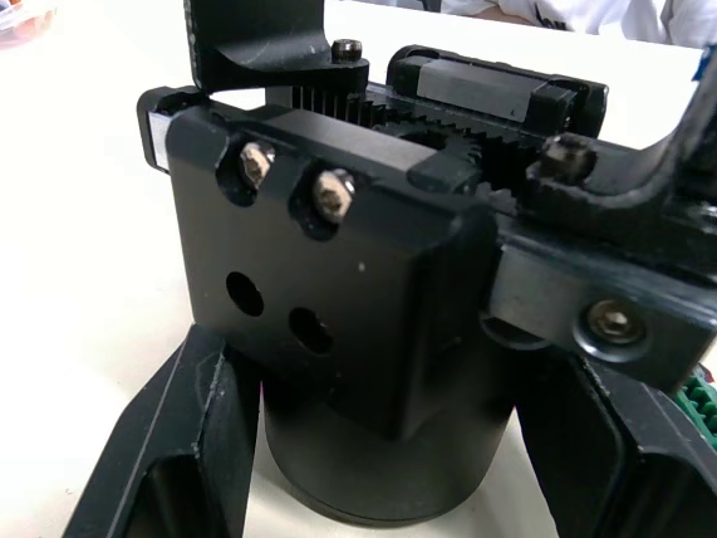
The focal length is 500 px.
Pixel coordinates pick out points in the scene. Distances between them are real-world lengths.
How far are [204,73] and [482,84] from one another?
0.039 metres

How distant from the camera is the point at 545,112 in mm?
66

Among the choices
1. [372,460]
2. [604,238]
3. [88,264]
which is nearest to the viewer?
[604,238]

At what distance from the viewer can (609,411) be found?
0.202ft

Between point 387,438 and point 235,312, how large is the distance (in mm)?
25

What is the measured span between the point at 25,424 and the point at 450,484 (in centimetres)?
8.2

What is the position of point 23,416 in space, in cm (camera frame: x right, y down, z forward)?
(-6.7, 2.9, 9.5)

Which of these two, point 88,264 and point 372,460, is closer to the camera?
point 372,460

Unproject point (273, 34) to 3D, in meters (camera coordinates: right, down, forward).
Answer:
(-0.012, -0.034, 0.072)

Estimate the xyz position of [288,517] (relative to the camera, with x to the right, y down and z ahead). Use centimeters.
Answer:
(-1.3, 4.5, 8.8)

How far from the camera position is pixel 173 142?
0.061 metres

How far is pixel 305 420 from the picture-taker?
7.4 centimetres

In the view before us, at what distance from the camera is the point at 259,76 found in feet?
0.232

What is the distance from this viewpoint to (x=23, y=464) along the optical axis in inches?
3.43

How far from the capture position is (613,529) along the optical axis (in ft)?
0.203

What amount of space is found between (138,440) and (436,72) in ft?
0.205

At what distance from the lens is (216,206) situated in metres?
0.060

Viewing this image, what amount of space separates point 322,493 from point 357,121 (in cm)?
6.1

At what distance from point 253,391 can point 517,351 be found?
0.131 ft

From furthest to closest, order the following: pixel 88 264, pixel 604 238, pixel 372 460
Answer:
pixel 88 264, pixel 372 460, pixel 604 238

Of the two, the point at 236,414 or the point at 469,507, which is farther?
the point at 469,507

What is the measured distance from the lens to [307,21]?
2.99 inches

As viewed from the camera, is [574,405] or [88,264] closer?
[574,405]
